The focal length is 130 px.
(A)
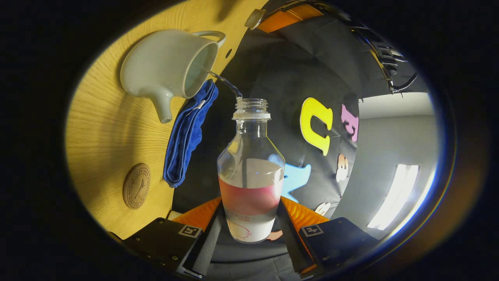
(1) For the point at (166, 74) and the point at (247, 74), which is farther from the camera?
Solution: point at (247, 74)
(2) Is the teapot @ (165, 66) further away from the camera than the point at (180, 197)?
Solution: No
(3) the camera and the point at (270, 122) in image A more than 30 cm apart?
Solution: Yes
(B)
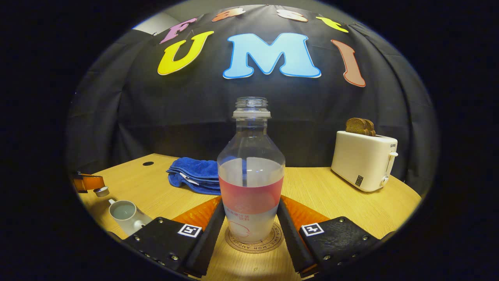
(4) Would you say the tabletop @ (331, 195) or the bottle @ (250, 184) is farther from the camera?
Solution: tabletop
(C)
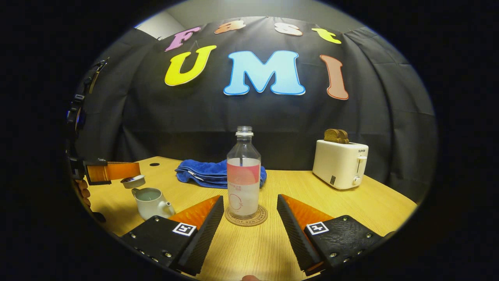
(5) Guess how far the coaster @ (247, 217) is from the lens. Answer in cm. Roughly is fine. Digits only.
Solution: 19
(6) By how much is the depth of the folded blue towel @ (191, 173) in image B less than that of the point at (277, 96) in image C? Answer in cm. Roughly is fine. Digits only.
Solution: 19
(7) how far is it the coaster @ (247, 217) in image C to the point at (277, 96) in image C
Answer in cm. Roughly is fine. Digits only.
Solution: 49
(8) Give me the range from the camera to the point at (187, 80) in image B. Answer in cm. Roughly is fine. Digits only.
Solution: 42
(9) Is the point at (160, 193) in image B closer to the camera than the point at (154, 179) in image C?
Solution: Yes
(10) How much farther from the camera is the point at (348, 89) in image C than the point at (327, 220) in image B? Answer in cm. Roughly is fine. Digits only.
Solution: 36
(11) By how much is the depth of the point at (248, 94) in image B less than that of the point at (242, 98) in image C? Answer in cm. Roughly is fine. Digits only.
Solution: 11
